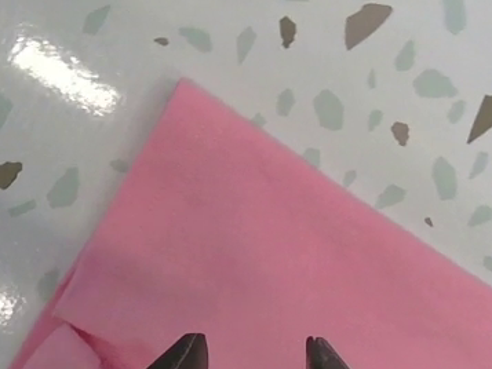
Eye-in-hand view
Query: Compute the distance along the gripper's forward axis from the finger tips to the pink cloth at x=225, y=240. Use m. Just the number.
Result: 0.077
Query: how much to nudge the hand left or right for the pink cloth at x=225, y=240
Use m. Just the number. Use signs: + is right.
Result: -0.016
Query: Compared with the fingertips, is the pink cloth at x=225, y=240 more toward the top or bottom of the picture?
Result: top
